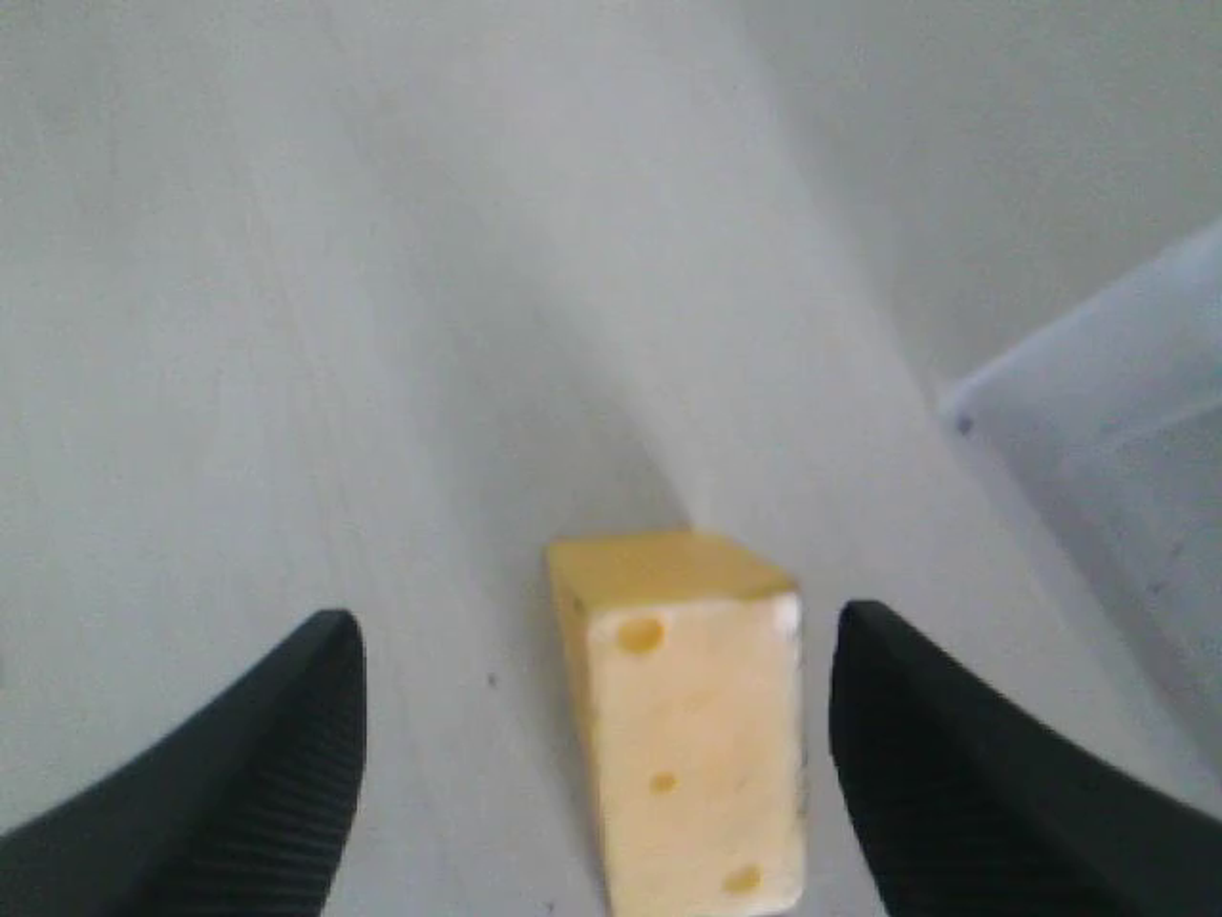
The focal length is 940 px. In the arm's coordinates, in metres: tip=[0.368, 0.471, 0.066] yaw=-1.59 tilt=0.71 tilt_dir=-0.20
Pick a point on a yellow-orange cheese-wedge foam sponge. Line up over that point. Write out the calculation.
Yellow-orange cheese-wedge foam sponge: pixel (697, 763)
Spot straight below the gripper: (548, 691)
Error right in the picture ≈ 0.018 m
Error up in the picture ≈ -0.012 m
Picture right, in the arm's axes = (cos(yaw), sin(yaw)) = (cos(-1.59), sin(-1.59)) = (-0.019, -1.000)
Picture up, in the arm's axes = (-sin(yaw), cos(yaw)) = (1.000, -0.019)
Move = error right × picture right + error up × picture up = 0.018 × (-0.019, -1.000) + (-0.012) × (1.000, -0.019) = (-0.012, -0.018) m
Goal = tip + move = (0.368, 0.471) + (-0.012, -0.018) = (0.356, 0.453) m
Distance to move = √((-0.012)² + (-0.018)²) = 0.022 m
Lined up before moving (within 0.02 m)? 0.022 ≥ 0.02, so no
